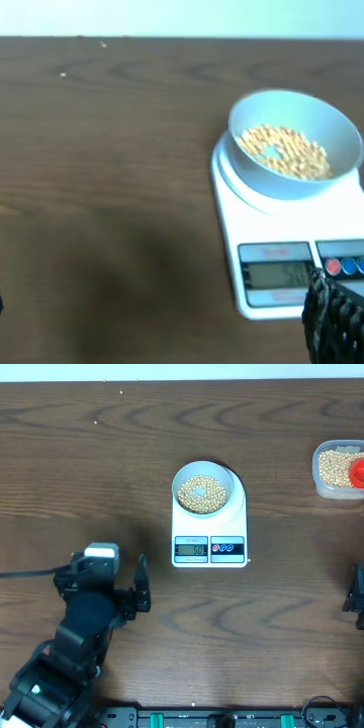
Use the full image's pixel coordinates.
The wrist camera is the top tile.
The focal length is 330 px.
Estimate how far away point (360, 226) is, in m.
0.309
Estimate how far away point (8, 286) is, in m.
0.281
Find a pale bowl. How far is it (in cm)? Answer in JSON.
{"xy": [295, 142], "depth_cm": 33.9}
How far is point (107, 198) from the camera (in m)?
0.342
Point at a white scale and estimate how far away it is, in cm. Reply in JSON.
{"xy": [303, 252], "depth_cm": 29.2}
